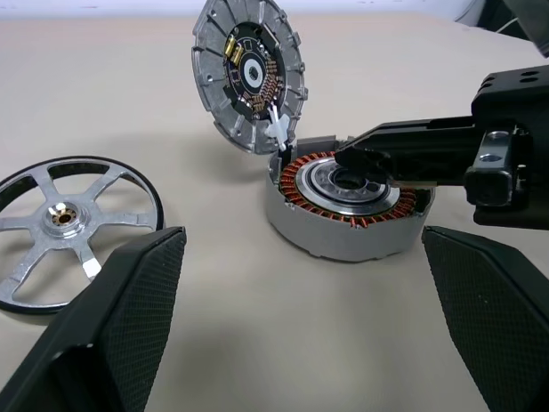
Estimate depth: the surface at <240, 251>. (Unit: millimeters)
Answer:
Maybe 191 mm.
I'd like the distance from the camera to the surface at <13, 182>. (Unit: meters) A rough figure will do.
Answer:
It's about 0.17 m away.
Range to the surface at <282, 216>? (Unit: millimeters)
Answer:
The depth is 188 mm.
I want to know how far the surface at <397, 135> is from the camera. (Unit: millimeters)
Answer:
Depth: 168 mm.
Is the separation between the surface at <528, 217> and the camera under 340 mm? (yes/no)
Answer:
yes
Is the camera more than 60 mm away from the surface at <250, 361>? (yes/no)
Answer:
yes
